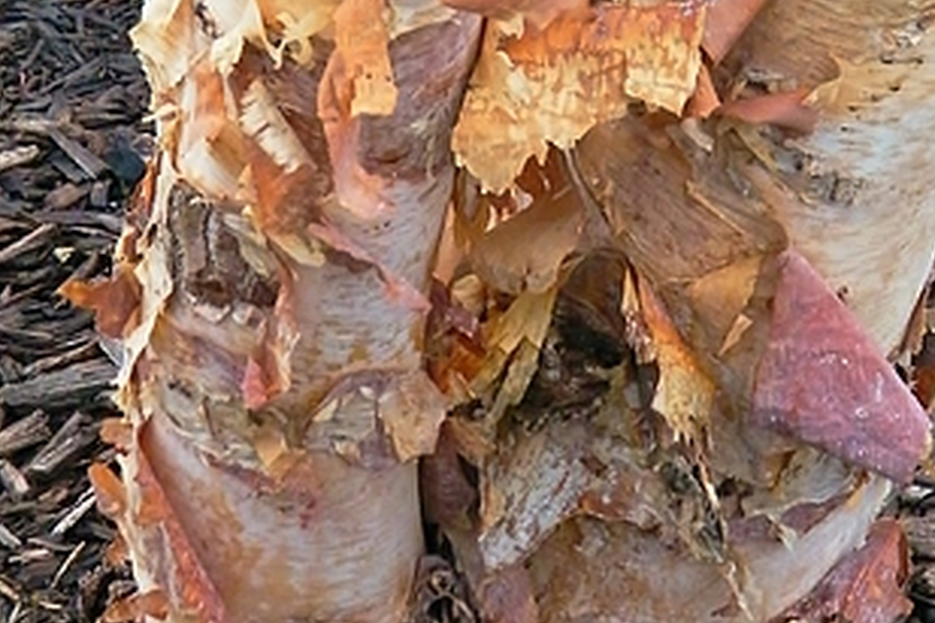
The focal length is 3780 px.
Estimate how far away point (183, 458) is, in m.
1.219
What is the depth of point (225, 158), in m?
1.126
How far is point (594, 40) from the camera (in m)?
1.087
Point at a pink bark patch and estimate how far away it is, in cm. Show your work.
Pixel: (833, 382)
Opposite edges: (776, 288), (906, 482)
Span in the image = √((906 − 776)² + (482 − 288)²) = 234 px
Physical span ≈ 7.1 cm
Distance = focal length × physical span / span in the image = 3780 × 7.1 / 234 = 114.7 cm
